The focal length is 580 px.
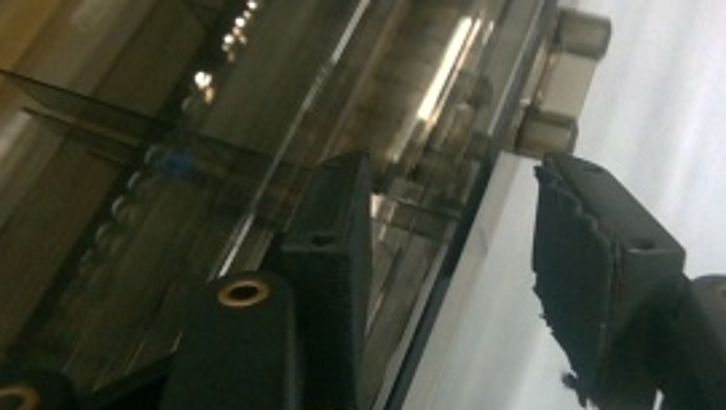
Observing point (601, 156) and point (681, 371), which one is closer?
point (681, 371)

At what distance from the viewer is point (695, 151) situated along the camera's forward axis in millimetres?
191

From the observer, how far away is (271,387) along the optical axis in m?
0.060

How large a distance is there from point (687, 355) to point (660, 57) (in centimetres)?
17.5

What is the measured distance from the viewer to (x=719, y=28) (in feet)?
0.672

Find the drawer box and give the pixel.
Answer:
[237, 62]

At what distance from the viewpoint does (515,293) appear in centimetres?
18.9

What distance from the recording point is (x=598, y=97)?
0.206 metres

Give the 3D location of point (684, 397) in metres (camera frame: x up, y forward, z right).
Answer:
(-0.022, 0.064, 0.036)

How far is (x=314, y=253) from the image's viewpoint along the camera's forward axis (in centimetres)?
7.5

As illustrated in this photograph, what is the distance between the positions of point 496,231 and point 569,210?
4.54 inches

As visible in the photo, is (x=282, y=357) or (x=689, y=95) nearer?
(x=282, y=357)

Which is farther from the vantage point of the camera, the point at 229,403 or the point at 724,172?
the point at 724,172

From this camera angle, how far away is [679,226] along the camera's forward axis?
0.184m

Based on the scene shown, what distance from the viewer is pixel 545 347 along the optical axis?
7.13 inches

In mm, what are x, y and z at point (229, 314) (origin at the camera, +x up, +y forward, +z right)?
(-13, 70, -16)

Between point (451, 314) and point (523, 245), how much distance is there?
3.4cm

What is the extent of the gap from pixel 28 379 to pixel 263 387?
2.6 centimetres
